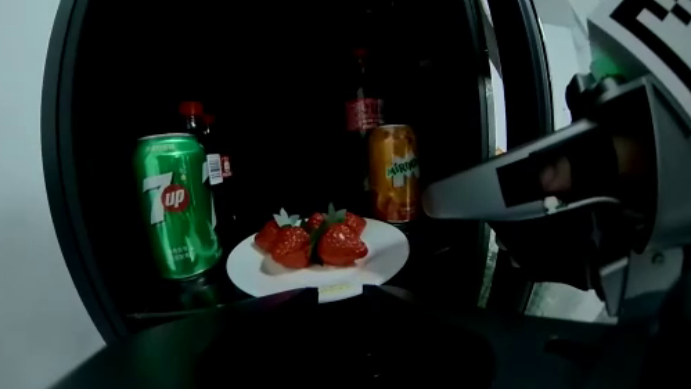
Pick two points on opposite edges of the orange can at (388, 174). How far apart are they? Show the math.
Actual span ≈ 5.9 cm
Edges: (369, 174), (418, 174)
Apparent span = 418 − 369 = 49 px
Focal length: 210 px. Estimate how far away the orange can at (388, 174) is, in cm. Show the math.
Distance = focal length × actual span ÷ apparent span = 210 × 5.9 ÷ 49 = 25.3 cm
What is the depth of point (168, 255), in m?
0.133
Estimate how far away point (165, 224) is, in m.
0.131
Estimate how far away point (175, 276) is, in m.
0.136
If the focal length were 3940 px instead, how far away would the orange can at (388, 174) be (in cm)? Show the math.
Distance = focal length × actual span ÷ apparent span = 3940 × 5.9 ÷ 49 = 474.4 cm
